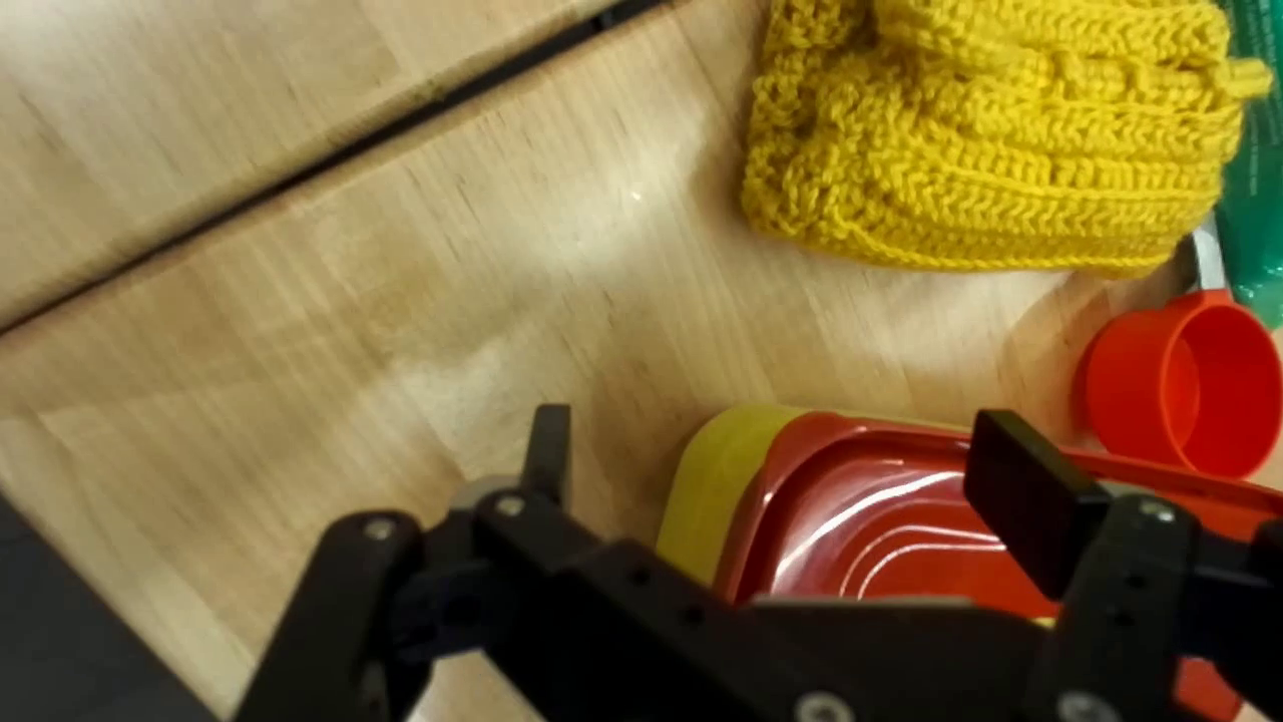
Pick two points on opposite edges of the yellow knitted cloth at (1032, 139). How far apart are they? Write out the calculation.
Real size ≈ 16.4 cm
Edges: (745, 139), (1241, 139)
Size in pixels = 1241 - 745 = 496 px
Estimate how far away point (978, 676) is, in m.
0.084
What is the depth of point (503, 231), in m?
0.218
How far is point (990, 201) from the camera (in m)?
0.215
